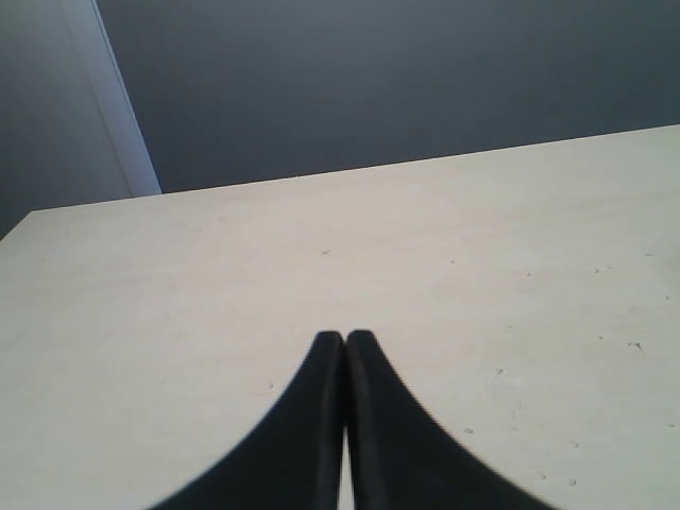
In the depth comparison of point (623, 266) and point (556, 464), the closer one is point (556, 464).
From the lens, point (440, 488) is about 62 mm away.
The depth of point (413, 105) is 967 mm.
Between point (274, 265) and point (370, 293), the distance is 114 mm.
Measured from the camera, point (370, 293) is 462 mm away.
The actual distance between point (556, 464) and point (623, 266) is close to 218 mm.
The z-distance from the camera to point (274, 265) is 525 mm.
